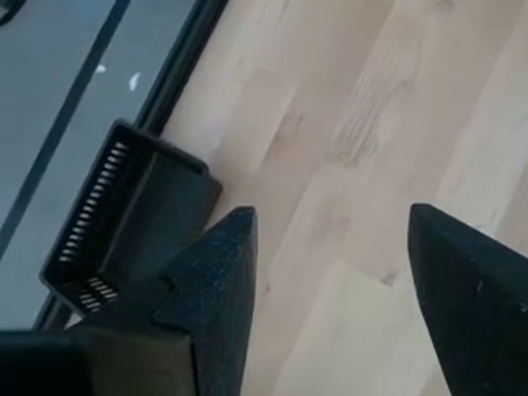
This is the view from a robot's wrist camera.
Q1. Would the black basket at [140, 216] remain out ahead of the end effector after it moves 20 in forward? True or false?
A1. false

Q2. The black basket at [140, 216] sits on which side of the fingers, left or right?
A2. left

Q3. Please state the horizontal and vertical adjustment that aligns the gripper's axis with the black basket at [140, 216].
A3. 5.5 in to the left, 6.8 in down

